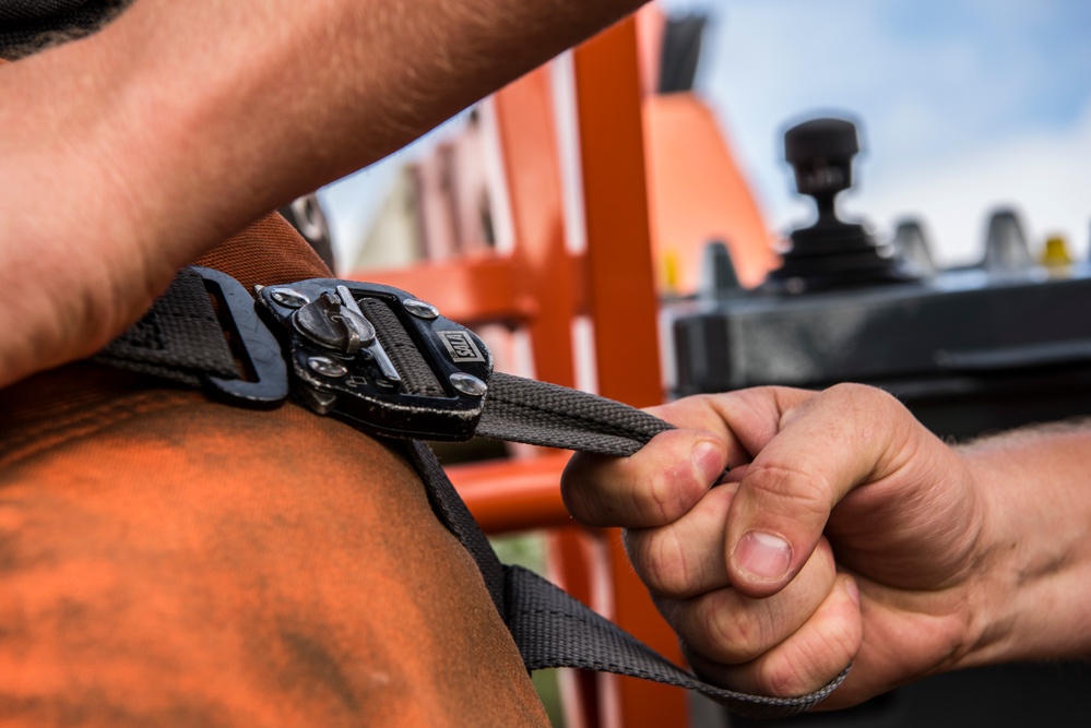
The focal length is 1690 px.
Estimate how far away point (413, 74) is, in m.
0.447
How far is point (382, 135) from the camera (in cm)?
45.7
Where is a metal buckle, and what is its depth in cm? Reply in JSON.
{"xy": [380, 357], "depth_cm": 49.1}
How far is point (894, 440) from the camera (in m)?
0.605
